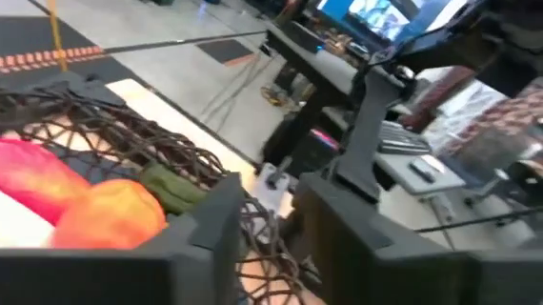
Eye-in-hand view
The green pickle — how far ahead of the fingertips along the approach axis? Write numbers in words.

Seventeen centimetres.

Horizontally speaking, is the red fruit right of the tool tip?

No.

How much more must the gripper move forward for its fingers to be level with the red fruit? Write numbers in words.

Nine centimetres.

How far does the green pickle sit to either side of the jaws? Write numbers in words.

Eight centimetres to the left.

